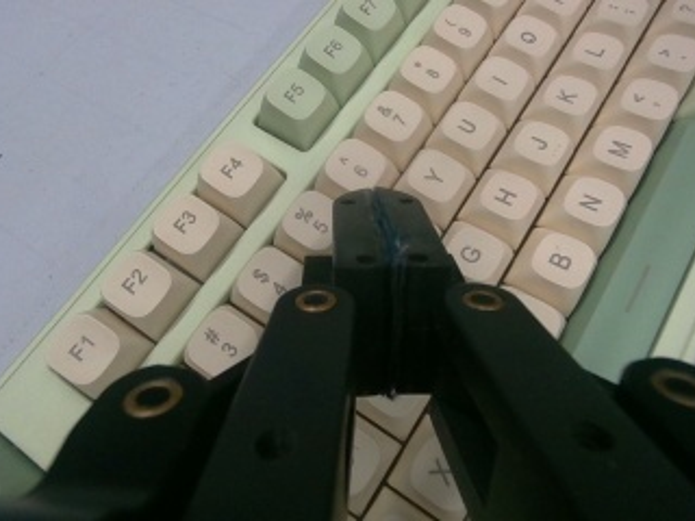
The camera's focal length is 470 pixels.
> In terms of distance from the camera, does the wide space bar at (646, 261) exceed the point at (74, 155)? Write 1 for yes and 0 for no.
0
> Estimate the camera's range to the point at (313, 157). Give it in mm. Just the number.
134
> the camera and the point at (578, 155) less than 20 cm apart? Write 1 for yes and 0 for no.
1
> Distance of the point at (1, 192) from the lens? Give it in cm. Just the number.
17.9
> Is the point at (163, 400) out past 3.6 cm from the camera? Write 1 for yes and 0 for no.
1
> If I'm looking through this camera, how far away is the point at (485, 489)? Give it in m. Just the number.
0.068
